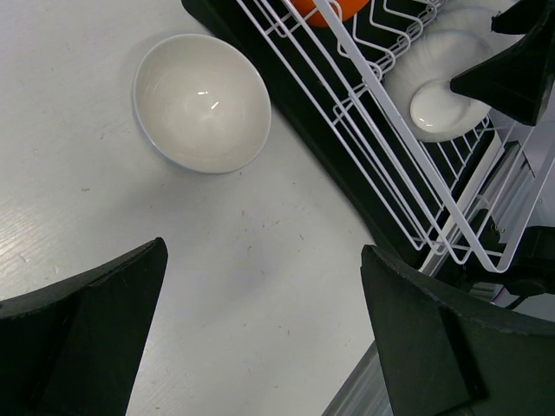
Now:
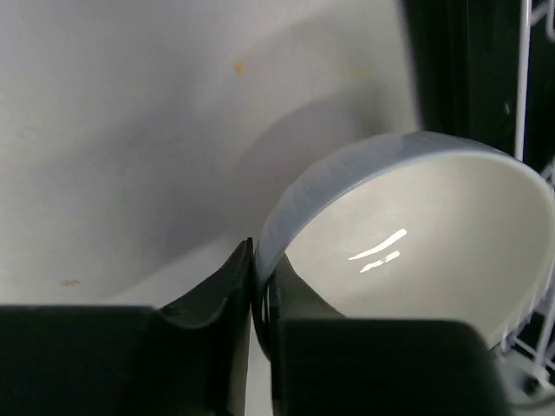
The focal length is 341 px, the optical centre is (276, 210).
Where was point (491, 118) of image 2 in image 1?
[280, 81]
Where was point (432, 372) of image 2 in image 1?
on the gripper
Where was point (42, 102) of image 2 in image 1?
[69, 111]
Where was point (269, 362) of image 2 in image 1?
on the gripper
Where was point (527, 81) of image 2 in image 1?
[286, 59]
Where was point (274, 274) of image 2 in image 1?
on the gripper
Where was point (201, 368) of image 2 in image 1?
on the gripper
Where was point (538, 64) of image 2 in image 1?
[286, 51]
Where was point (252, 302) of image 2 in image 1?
on the gripper
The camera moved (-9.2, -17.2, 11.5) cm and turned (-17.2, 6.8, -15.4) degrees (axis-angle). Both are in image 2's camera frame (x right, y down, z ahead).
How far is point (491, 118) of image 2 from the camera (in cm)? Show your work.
Match in image 1: (280, 81)
Lens distortion: small
Corrected for the turn = (280, 81) rotated by (17.2, -6.8, 15.4) degrees = (293, -53)
Parallax in x = 293 - 491 = -198 px
Pixels from centre = 293 - 276 = 17 px
Depth = (focal length · move right - pixels from centre · move ahead) / parallax = (341 · (-9.2) - 17 · 11.5) / (-198) = (-3137.2 - 195.5) / (-198) = -3332.7 / (-198) = 16.8 cm
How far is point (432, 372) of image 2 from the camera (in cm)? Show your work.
Match in image 1: it moves with the camera, so can't triangulate
Depth by eye ≈ 3.0 cm
